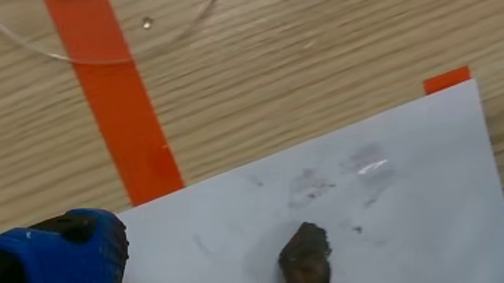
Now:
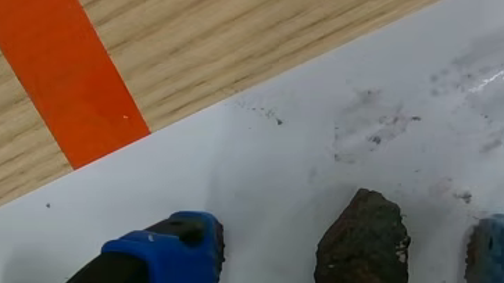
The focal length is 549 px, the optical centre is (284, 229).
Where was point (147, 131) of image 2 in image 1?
[183, 185]
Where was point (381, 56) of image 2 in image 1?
[314, 152]
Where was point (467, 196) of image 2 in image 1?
[359, 228]
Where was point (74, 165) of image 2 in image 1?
[134, 204]
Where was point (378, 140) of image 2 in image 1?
[313, 196]
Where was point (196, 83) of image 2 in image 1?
[215, 160]
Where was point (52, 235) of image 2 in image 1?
hidden
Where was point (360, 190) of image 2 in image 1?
[303, 223]
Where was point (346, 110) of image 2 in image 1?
[296, 179]
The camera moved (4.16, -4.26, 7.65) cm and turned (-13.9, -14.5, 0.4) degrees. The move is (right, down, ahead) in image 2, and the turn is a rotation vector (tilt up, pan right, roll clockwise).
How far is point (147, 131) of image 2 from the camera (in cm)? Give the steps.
In image 1: (183, 185)
Lens distortion: small
Without the rotation = (183, 185) rotated by (13.9, 14.5, -0.4) degrees = (321, 47)
Parallax in x = 321 - 147 = 174 px
Pixels from centre = 321 - 284 = 37 px
Depth = (focal length · move right - pixels from centre · move ahead) / parallax = (549 · 4.16 - 37 · 7.65) / 174 = (2283.84 - 283.05) / 174 = 2000.79 / 174 = 11.5 cm
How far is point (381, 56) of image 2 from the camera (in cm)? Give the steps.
In image 1: (314, 152)
Lens distortion: small
Without the rotation = (314, 152) rotated by (13.9, 14.5, -0.4) degrees = (465, -1)
Parallax in x = 465 - 381 = 84 px
Pixels from centre = 465 - 284 = 181 px
Depth = (focal length · move right - pixels from centre · move ahead) / parallax = (549 · 4.16 - 181 · 7.65) / 84 = (2283.84 - 1384.65) / 84 = 899.19 / 84 = 10.7 cm
